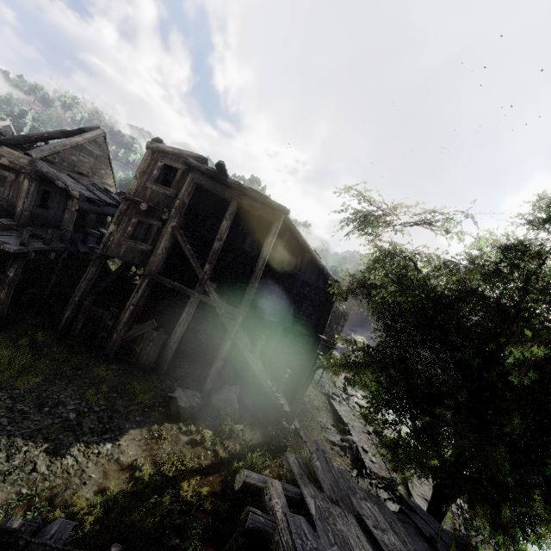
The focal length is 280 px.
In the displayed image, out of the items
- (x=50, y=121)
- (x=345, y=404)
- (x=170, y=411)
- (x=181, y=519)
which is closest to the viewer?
(x=181, y=519)

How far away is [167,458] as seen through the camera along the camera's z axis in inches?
376

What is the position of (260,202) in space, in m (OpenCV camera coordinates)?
(-0.79, -3.81, 14.41)

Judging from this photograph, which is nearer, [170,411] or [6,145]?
[170,411]

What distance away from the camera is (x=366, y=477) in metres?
14.3

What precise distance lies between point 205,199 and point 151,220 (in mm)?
3410

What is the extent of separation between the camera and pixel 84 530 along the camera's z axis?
701 cm

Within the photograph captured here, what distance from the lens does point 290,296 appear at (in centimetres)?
1596

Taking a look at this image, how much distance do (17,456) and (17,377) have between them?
124 inches

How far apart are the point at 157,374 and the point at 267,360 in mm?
5921

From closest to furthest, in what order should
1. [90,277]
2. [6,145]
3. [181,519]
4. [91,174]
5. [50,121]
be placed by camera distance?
[181,519] → [90,277] → [6,145] → [91,174] → [50,121]

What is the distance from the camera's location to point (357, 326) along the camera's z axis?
70938mm

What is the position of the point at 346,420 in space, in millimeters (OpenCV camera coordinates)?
(4810, 9824, 18656)

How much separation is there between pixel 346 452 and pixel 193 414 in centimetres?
914

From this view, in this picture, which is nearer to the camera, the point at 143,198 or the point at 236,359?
the point at 143,198

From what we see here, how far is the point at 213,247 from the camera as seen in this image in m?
13.1

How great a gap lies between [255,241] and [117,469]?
1127 cm

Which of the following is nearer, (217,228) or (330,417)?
(217,228)

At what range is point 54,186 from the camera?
14523mm

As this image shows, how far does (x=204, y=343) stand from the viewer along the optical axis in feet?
50.9

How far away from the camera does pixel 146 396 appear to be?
11.5 metres

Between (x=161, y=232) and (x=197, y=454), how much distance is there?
931 centimetres

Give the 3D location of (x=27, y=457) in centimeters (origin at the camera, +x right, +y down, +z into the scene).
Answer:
(-703, 517, 783)
